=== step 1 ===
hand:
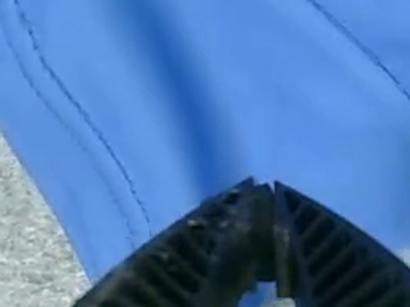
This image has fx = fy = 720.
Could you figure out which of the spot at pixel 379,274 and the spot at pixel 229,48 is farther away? The spot at pixel 229,48 is the farther one.
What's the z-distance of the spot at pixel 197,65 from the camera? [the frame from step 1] 177 mm.
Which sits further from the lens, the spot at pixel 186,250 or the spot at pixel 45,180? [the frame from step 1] The spot at pixel 45,180, by depth.
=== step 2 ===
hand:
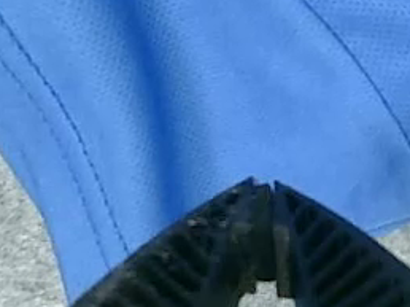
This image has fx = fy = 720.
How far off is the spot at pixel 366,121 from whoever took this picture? Roughly 178 mm from the viewpoint.
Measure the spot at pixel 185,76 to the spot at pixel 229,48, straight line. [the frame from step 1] Looks like 13 mm.
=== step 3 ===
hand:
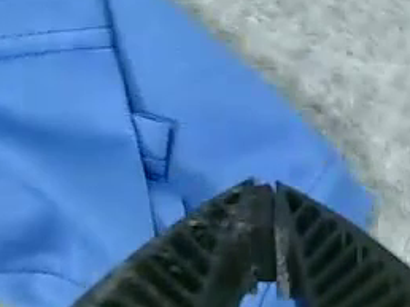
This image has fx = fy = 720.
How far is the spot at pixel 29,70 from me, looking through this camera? The depth is 240 mm.
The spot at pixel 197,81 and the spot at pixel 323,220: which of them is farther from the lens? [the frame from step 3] The spot at pixel 197,81, I'd say.
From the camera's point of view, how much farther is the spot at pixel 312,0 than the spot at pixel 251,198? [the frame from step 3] by 113 mm
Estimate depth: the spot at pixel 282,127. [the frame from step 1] Estimated at 182 mm.
